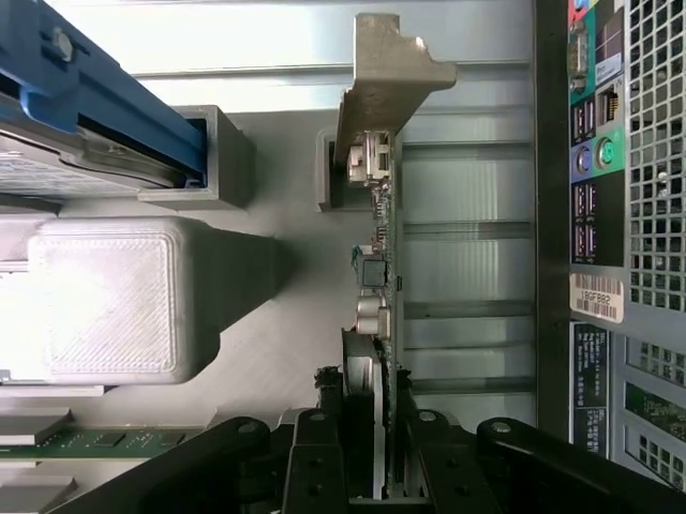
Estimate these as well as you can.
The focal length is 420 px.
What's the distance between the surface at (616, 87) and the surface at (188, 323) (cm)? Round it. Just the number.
17
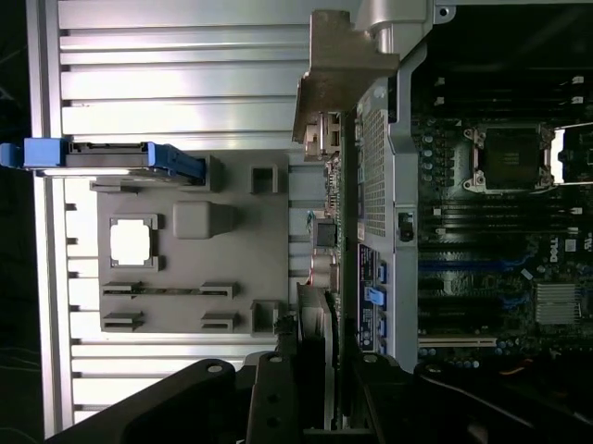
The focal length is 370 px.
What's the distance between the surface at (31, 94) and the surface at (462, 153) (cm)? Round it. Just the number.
49
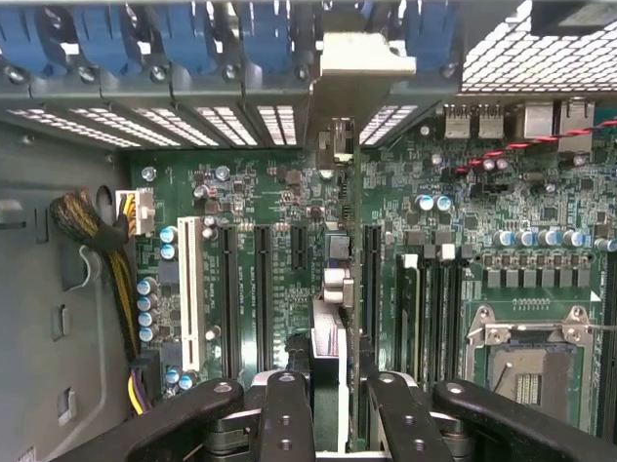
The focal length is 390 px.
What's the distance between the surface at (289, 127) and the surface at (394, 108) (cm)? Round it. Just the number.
5
